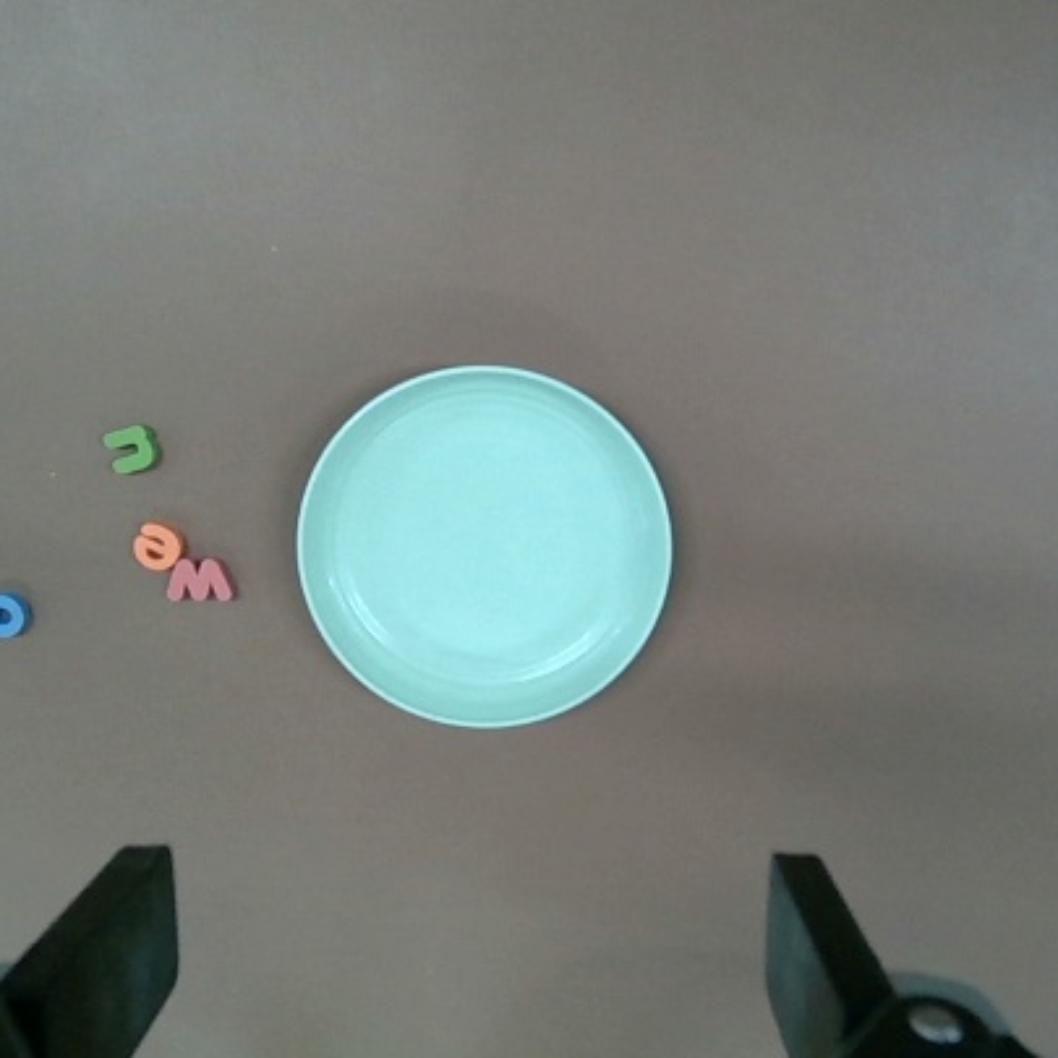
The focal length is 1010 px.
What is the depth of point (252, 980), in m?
0.623
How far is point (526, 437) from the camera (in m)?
0.543
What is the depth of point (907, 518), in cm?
56.2
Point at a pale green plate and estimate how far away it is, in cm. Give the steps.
Pixel: (484, 547)
Endpoints: (296, 547), (672, 547)
Span in the image = 672 - 296 = 376 px
Actual span ≈ 20.0 cm
Depth = focal length × actual span / span in the image = 1010 × 20.0 / 376 = 53.7 cm
